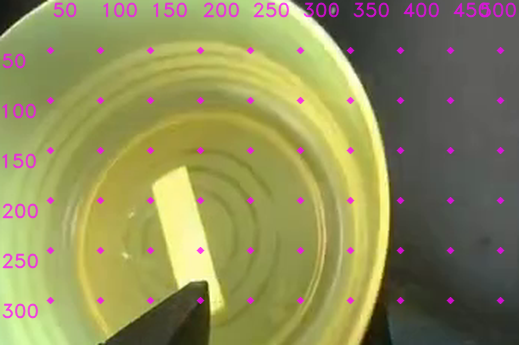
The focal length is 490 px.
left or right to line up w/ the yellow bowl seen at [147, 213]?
left
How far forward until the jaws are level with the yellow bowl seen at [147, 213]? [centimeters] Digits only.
5.0
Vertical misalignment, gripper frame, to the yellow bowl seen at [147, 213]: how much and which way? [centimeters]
0.4 up
